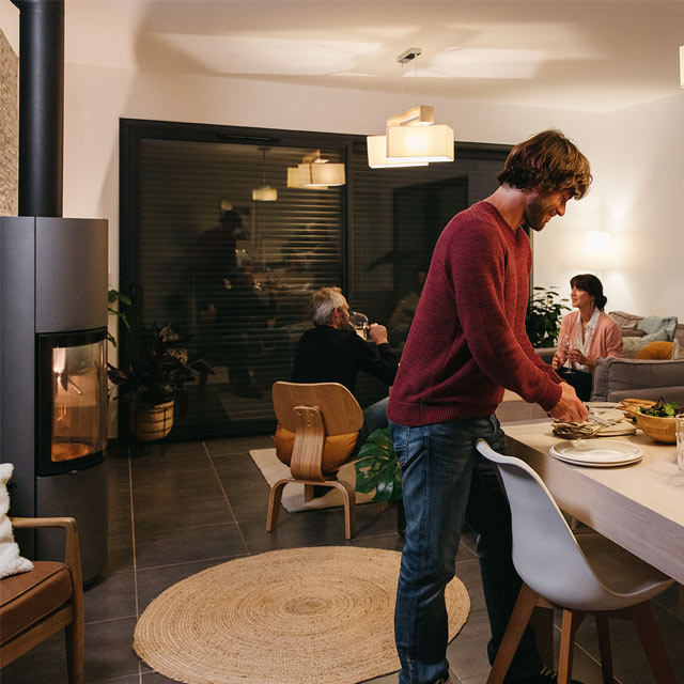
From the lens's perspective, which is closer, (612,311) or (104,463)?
(104,463)

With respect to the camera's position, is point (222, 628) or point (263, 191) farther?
point (263, 191)

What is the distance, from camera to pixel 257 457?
188 inches

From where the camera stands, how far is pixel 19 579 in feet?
6.20

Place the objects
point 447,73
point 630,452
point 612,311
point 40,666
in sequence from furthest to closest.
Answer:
1. point 612,311
2. point 447,73
3. point 40,666
4. point 630,452

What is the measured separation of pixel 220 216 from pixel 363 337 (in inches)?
83.9

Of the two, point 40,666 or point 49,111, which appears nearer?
point 40,666

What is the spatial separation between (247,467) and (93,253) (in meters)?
2.20

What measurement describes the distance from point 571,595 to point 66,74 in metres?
4.76

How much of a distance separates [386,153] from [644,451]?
2.74m

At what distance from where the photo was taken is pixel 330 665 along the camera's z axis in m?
2.21

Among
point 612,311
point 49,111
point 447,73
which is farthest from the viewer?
point 612,311

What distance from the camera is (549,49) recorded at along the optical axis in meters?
4.52

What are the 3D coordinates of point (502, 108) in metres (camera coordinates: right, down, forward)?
(1.40, -2.04, 6.11)

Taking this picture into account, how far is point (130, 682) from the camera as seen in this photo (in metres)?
2.13

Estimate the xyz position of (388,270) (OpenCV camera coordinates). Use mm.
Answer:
(393, -602, 5922)

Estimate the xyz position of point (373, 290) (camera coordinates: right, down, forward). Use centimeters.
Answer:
(27, -44, 589)

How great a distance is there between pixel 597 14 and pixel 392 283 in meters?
2.64

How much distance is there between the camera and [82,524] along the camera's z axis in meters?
2.72

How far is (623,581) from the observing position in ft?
5.45

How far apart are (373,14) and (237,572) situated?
117 inches

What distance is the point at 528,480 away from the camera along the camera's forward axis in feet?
4.93

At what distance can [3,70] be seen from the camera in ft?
10.7
